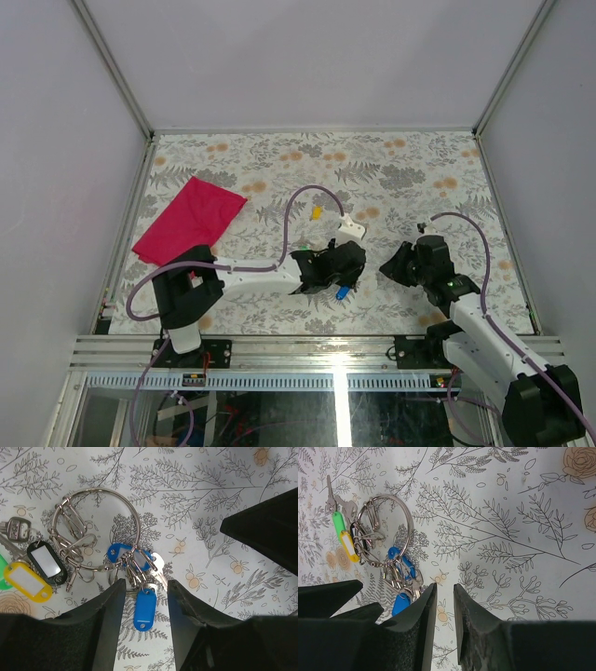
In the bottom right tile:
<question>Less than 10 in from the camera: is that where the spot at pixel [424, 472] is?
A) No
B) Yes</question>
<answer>B</answer>
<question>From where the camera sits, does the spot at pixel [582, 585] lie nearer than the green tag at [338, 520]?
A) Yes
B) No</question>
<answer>A</answer>
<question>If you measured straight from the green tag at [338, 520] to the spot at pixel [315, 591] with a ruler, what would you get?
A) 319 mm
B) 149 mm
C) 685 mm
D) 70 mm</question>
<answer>B</answer>
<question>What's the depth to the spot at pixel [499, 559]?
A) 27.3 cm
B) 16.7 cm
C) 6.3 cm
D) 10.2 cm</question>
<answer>B</answer>
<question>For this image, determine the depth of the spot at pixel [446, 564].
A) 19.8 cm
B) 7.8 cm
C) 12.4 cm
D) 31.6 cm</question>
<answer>A</answer>
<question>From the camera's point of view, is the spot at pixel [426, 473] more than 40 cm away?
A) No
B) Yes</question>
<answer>A</answer>
